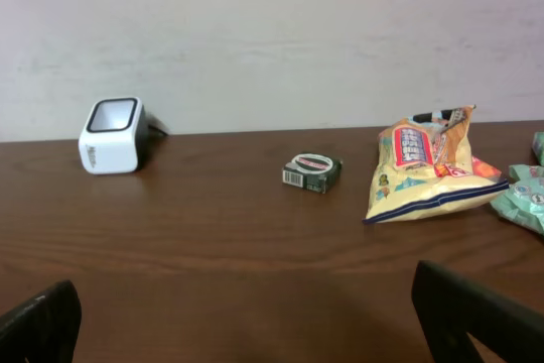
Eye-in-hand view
Operator check: the crinkled packet at 528,205 left or right of TCP? Right.
Is the snack bag at 432,180 further left than the gripper is? No.
In gripper-forward terms, how far away is the crinkled packet at 528,205 from the tips? 22 cm.
If the gripper moves 17 cm in the direction it points, is it still short of the snack bag at 432,180, or not? Yes.
